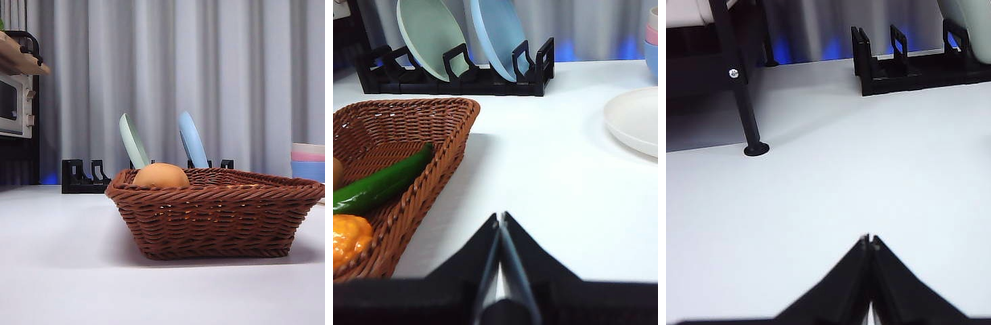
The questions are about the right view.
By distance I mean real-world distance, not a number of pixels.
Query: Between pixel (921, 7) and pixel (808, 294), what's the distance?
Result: 72.2 centimeters
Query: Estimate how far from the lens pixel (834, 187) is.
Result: 35.9 centimeters
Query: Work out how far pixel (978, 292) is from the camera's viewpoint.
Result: 23.4 centimeters
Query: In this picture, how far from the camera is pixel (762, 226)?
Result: 32.3 centimeters
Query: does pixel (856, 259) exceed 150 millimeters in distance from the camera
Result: No
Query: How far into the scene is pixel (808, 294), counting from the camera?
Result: 8.9 centimeters
